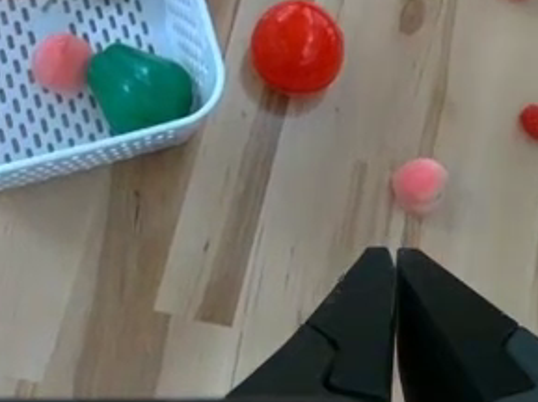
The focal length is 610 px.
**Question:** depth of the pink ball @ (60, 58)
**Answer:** 12.4 in.

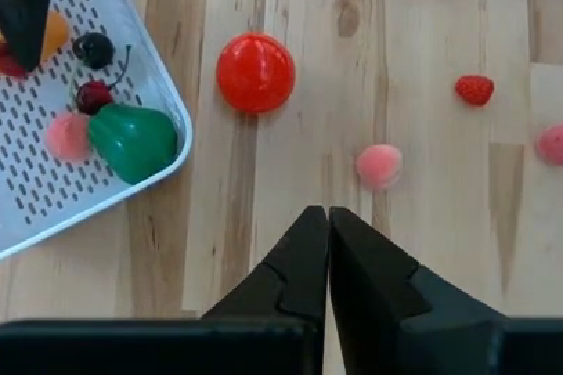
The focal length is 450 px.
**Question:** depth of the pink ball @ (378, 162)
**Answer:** 12.4 in.

